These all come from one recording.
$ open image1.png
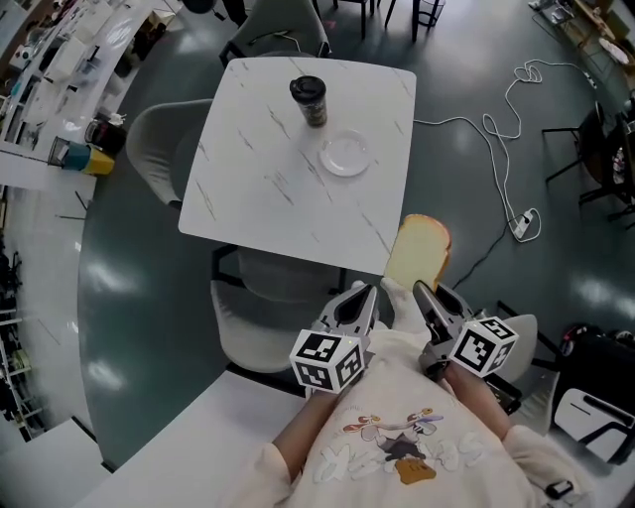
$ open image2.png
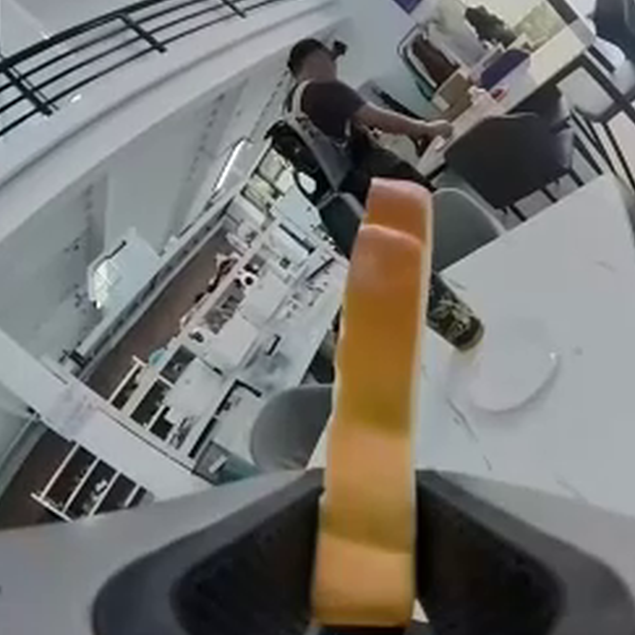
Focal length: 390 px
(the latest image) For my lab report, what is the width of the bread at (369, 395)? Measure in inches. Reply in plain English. Just about 0.9 inches.
